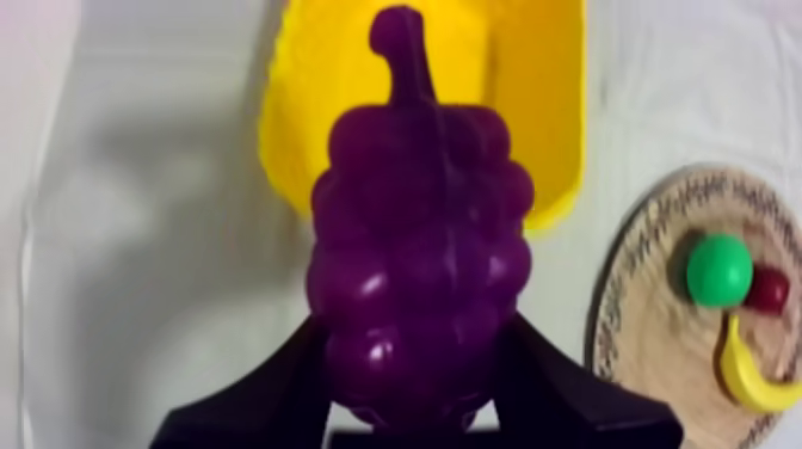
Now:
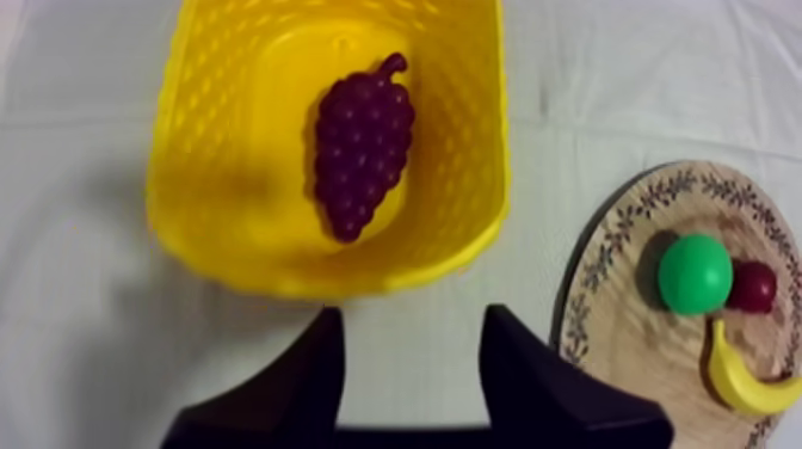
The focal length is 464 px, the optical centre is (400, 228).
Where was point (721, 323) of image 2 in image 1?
[736, 320]
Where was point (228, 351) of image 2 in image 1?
[293, 292]
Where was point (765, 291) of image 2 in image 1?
[778, 296]
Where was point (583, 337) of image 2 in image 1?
[617, 316]
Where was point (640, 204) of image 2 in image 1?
[677, 199]
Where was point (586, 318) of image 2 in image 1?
[622, 298]
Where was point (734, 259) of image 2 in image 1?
[754, 262]
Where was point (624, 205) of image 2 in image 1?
[664, 198]
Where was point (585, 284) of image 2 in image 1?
[624, 266]
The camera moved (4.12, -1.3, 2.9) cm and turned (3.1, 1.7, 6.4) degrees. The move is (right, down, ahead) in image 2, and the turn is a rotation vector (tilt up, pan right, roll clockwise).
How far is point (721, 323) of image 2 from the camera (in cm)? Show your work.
Match in image 1: (736, 320)
Lens distortion: too large to triangulate
Depth by eye ≈ 34.2 cm
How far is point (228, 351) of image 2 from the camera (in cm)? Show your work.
Match in image 1: (293, 292)
Lens distortion: too large to triangulate
Depth by eye ≈ 31.9 cm
